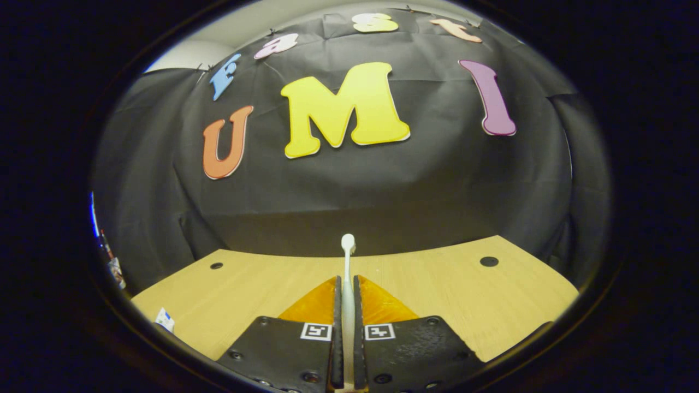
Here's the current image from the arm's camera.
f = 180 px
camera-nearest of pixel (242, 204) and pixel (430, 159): pixel (430, 159)
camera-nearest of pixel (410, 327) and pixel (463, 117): pixel (410, 327)
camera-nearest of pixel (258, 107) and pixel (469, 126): pixel (469, 126)
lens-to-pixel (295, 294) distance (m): 0.341
